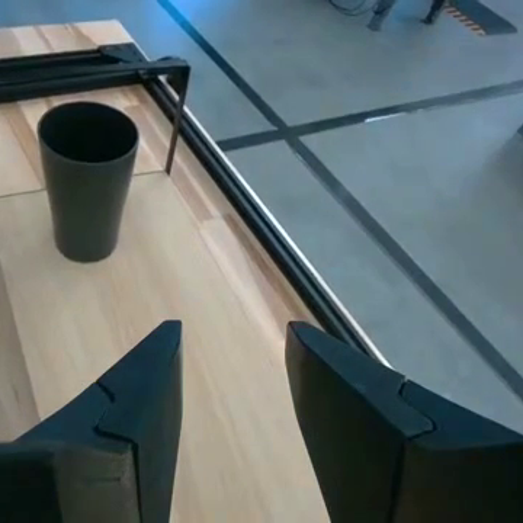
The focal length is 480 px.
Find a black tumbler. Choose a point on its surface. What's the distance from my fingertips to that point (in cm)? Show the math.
Where the fingertips would meet: at (247, 340), depth ≈ 10.9 cm
Black tumbler: at (89, 135), depth ≈ 40.1 cm
Ahead = object depth - fingertip depth = 40.1 - 10.9 = 29.2 cm
Right of the fingertips ≈ -10.5 cm
Down from the fingertips ≈ -12.3 cm
Distance = √(ahead² + right² + down²) = √(29.2² + (-10.5)² + (-12.3)²) = 33.4 cm
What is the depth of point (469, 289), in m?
1.803
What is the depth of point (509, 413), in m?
1.501
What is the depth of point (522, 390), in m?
1.567
